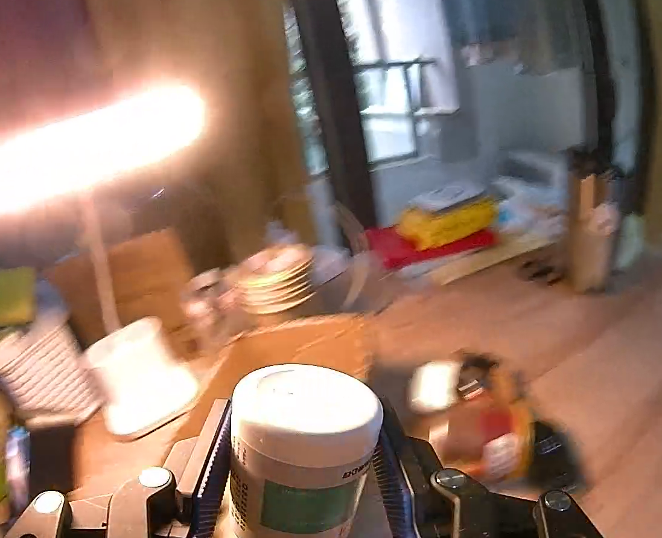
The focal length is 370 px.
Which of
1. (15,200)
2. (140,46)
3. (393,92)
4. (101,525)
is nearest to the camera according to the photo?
(101,525)

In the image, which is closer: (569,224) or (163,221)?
(569,224)

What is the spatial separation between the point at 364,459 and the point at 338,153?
584mm

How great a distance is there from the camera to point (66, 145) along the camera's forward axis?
6.33 inches

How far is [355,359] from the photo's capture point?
0.324 meters

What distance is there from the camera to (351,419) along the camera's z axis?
0.088 m

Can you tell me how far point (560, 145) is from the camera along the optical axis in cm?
198.0

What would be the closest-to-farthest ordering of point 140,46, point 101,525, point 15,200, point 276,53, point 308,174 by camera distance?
point 101,525, point 15,200, point 140,46, point 276,53, point 308,174

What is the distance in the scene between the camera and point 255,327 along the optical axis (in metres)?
0.365

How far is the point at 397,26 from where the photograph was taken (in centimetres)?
207.5

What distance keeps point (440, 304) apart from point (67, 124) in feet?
1.362

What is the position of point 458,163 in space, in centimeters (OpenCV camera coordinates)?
(82.2, -68.6, 222.8)

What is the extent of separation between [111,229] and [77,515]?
1.408ft

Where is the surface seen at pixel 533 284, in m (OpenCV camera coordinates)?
(0.266, 0.014, 0.438)

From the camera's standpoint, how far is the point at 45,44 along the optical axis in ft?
0.916

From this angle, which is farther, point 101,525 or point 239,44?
point 239,44

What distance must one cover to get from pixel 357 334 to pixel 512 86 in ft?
8.251

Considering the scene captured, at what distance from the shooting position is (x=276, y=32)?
398 millimetres

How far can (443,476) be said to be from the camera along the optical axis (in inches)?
2.94

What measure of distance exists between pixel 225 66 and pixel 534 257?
0.496m

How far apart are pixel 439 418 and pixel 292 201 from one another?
35.3cm

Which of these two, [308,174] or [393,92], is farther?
[393,92]

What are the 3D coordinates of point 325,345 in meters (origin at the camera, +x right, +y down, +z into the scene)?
(-0.005, 0.068, 0.328)
